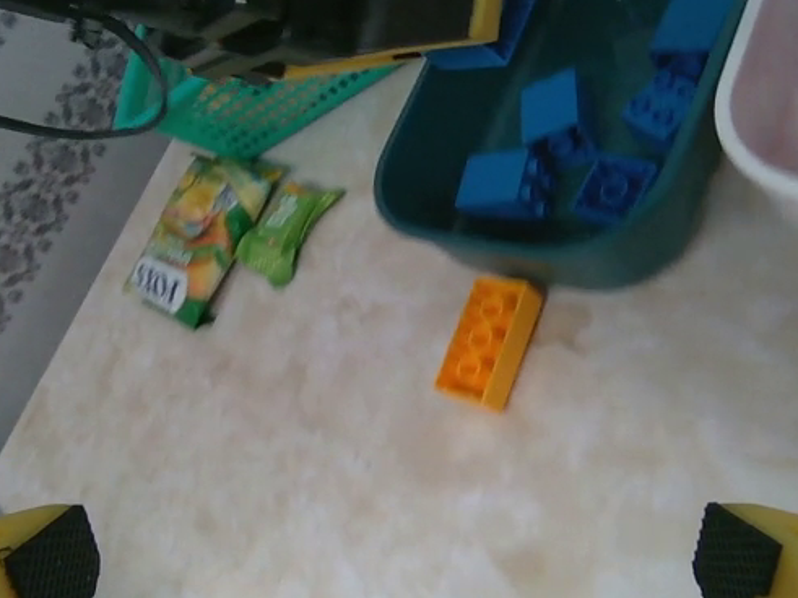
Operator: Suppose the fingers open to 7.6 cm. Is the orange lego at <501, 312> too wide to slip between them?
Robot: nope
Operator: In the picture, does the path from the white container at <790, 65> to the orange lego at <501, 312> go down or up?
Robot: down
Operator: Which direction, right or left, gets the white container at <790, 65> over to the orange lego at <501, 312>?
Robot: left
